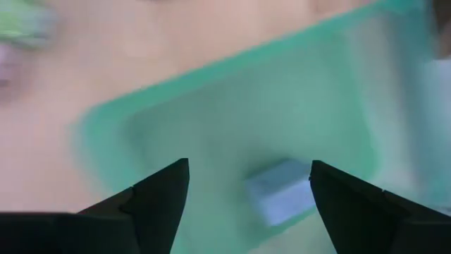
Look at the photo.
[request] Which horizontal and vertical shift centers the end effector on the small blue block?
[reply] 0.03 m right and 0.06 m down in the tool frame.
[request] Quick check: fingertips to the small blue block, along the approach axis, how far?
[reply] Looks like 0.06 m.
